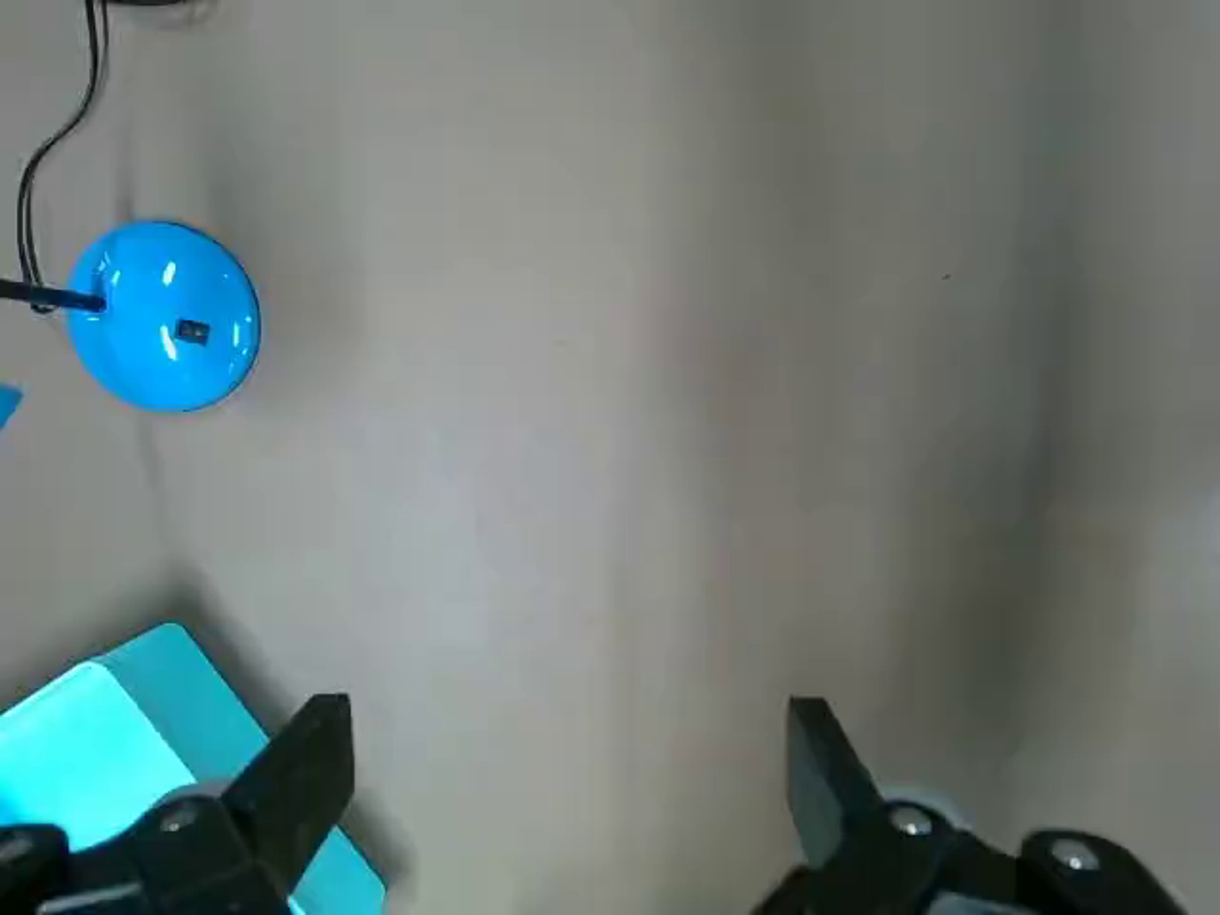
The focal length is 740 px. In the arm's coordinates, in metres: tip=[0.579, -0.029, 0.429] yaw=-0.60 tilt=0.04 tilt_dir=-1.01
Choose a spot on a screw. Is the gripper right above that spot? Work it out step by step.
Screw: at (1070, 853)
Going straight down, the gripper lands at: (591, 453)
Gap right in the picture ≈ 0.062 m
Gap up in the picture ≈ 0.014 m, after correcting for the viewing angle (in raw pixels, the point is below the landing spot)
Picture right, in the arm's axes = (cos(yaw), sin(yaw)) = (cos(-0.60), sin(-0.60)) = (0.825, -0.565)
Picture up, in the arm's axes = (-sin(yaw), cos(yaw)) = (0.565, 0.825)
Move = gap right · picture right + gap up · picture up = 0.062 · (0.825, -0.565) + 0.014 · (0.565, 0.825) = (0.059, -0.023) m
Target = tip + move = (0.579, -0.029) + (0.059, -0.023) = (0.638, -0.052) m
Length of the move = √(0.059² + (-0.023)²) = 0.063 m
Lined up (within 0.02 m)? 0.063 ≥ 0.02, so no
